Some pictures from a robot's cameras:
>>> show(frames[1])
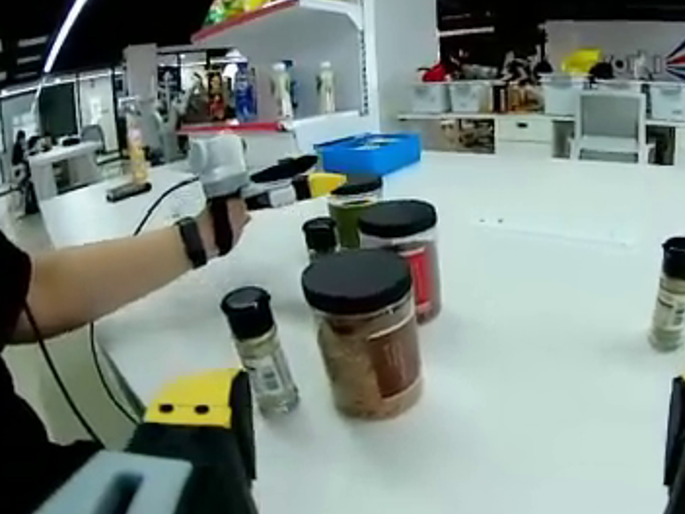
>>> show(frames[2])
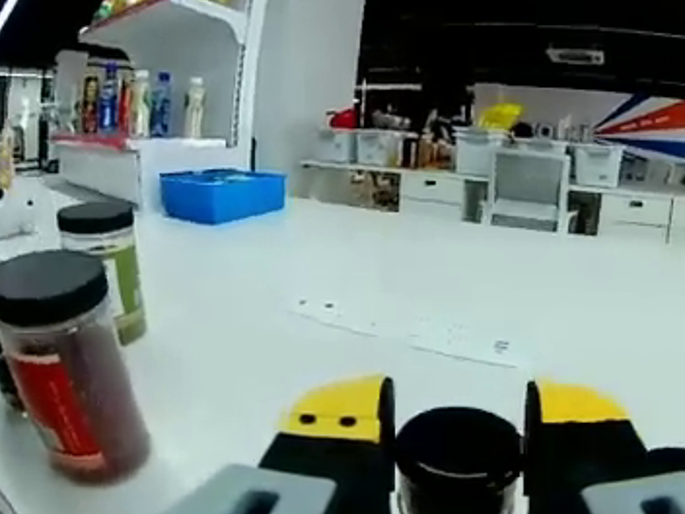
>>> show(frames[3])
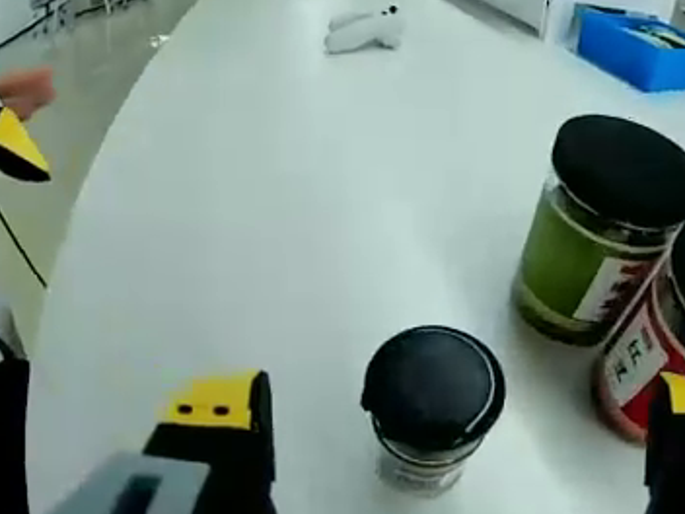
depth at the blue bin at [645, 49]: 0.450 m
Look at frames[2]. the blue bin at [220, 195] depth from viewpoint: 0.857 m
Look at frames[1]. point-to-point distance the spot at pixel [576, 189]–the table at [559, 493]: 0.754 m
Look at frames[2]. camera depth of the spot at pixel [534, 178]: 1.997 m
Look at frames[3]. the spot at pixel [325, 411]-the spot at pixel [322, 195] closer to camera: The spot at pixel [325, 411]
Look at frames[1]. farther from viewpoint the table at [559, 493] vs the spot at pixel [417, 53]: The spot at pixel [417, 53]
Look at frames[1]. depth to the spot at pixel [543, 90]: 2.129 m
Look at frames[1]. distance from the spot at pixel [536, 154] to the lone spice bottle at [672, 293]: 2.338 m
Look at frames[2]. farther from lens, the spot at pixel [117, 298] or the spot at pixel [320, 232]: The spot at pixel [320, 232]
